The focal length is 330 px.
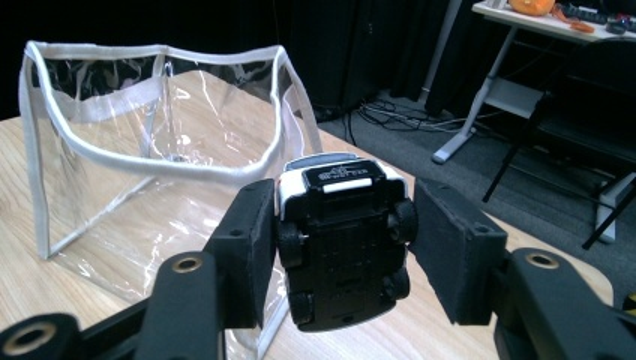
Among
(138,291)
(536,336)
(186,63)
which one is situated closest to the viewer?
(536,336)

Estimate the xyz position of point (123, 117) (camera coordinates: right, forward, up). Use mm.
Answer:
(-215, 360, 69)

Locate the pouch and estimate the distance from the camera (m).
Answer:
[150, 141], 0.417 m

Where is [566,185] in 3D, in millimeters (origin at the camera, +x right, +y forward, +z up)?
(1263, 1643, -28)

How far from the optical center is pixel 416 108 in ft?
6.883

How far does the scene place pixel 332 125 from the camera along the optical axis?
181.8 centimetres

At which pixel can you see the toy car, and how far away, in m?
[341, 240], 0.091 m

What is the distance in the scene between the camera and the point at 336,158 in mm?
114

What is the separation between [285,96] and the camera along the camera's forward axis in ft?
0.949

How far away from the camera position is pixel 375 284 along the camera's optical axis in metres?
0.099

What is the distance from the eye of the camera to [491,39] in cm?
173.3

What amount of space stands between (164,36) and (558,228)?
1.921 meters

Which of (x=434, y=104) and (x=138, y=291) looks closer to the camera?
(x=138, y=291)

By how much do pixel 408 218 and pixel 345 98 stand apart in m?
1.700

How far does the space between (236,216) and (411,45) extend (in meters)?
2.183

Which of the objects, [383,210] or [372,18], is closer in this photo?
[383,210]

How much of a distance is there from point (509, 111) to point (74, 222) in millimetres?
2047

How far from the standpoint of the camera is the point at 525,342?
61mm

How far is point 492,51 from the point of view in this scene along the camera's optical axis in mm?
1745
